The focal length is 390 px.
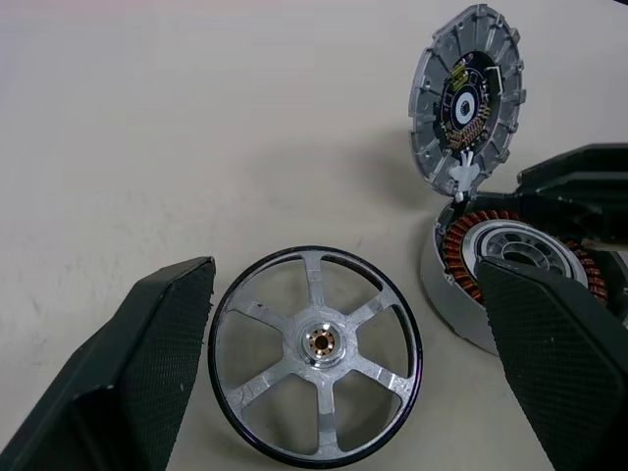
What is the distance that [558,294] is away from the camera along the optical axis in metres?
0.071

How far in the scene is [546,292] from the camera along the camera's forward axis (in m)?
0.073

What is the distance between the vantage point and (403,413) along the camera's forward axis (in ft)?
0.434

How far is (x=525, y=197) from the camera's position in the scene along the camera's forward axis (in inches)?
6.55

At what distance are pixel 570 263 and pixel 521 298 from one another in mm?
131

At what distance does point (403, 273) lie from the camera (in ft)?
0.658

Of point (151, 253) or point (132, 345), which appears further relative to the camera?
point (151, 253)

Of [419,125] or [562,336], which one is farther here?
[419,125]

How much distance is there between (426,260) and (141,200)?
159mm

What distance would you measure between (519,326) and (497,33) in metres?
0.165

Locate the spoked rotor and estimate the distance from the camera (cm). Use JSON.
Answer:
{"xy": [316, 369], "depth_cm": 13.7}

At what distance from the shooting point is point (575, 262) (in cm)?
18.4

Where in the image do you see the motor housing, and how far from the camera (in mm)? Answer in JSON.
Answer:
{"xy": [462, 293], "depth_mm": 163}

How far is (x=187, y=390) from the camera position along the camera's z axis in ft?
0.269

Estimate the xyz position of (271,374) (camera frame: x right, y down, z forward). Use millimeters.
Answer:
(-14, 49, 136)

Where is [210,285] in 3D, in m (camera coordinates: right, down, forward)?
(-0.026, 0.013, 0.101)

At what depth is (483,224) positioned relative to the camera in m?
0.197
